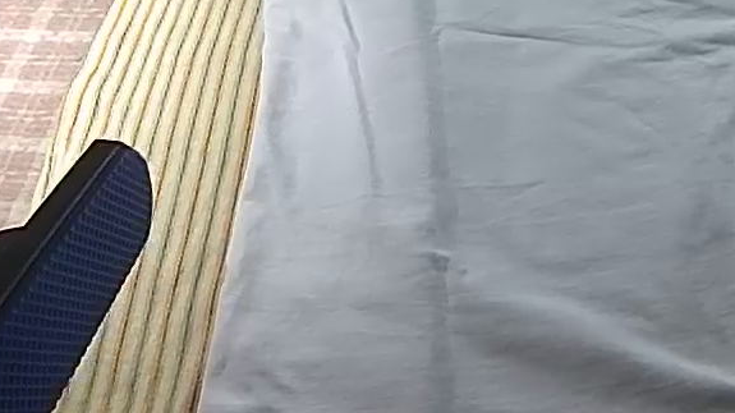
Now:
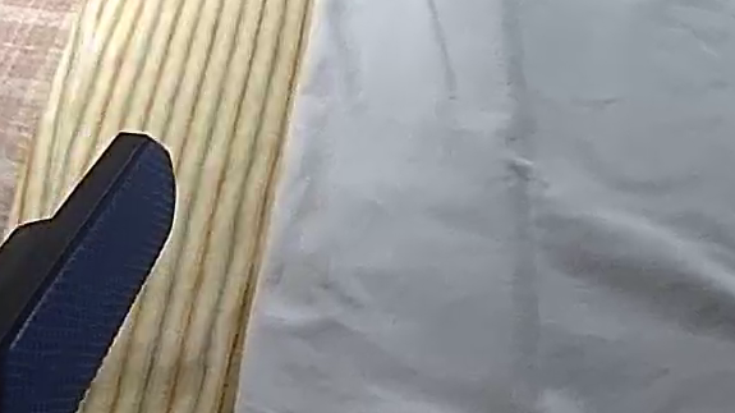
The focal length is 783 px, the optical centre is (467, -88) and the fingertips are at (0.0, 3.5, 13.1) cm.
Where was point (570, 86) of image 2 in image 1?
[492, 173]
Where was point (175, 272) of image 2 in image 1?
[137, 368]
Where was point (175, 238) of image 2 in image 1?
[136, 333]
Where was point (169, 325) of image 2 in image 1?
out of view
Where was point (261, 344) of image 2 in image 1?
out of view
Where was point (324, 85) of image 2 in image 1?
[262, 190]
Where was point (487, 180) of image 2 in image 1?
[406, 273]
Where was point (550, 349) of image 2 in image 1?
out of view
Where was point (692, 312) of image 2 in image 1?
[608, 386]
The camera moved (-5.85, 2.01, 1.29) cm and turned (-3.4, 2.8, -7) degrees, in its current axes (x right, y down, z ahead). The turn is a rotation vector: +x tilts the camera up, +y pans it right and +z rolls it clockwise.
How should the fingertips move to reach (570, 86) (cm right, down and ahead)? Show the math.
Match in image 1: (492, 173)
Lens distortion: small
Corrected for the turn = (492, 173) rotated by (3.4, -2.8, 7) degrees = (425, 121)
Disparity in x = 425 - 570 = -145 px
Pixels from centre = 425 - 467 = -42 px
Depth = (focal length · move right - pixels from centre · move ahead) / disparity = (783 · (-5.85) - (-42) · 1.29) / (-145) = (-4580.55 - (-54.18)) / (-145) = -4526.37 / (-145) = 31.2 cm
Right of the camera ≈ 4.2 cm
Down from the camera ≈ 7.1 cm
Offset = (right, down, depth) - fingertips = (4.2, 7.1, 31.2) - (0.0, 3.5, 13.1) = (4.2, 3.6, 18.1) cm
Is that point where the fingertips would close? no
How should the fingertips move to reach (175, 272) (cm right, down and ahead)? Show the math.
Match in image 1: (137, 368)
Lens distortion: too large to triangulate
Estimated depth ≈ 23.1 cm
Right of the camera ≈ -9.8 cm
Down from the camera ≈ 12.1 cm
Offset = (right, down, depth) - fingertips = (-9.8, 12.1, 23.1) - (0.0, 3.5, 13.1) = (-9.8, 8.6, 10.0) cm
Is that point where the fingertips would close? no
